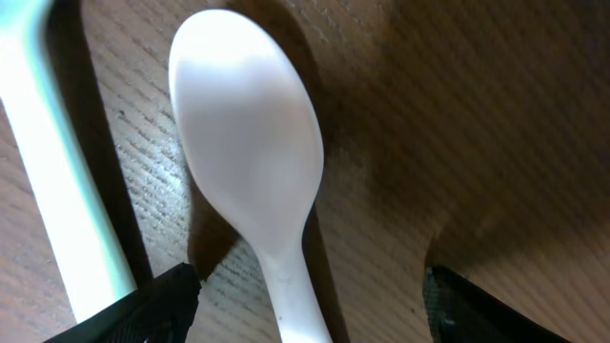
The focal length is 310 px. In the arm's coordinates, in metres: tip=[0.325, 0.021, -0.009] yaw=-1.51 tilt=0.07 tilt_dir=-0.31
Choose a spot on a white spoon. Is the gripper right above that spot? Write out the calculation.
White spoon: at (249, 128)
Spot straight below the gripper: (304, 281)
Offset right in the image: about -0.014 m
Offset up in the image: about 0.050 m
Image right, in the arm's axes = (cos(yaw), sin(yaw)) = (cos(-1.51), sin(-1.51)) = (0.061, -0.998)
Image up, in the arm's axes = (-sin(yaw), cos(yaw)) = (0.998, 0.061)
Move = offset right * image right + offset up * image up = -0.014 * (0.061, -0.998) + 0.050 * (0.998, 0.061) = (0.049, 0.017) m
Goal = tip + move = (0.325, 0.021) + (0.049, 0.017) = (0.374, 0.038) m
Distance to move = sqrt(0.049^2 + 0.017^2) = 0.052 m
Lined up (within 0.02 m)? 0.052 >= 0.02, so no
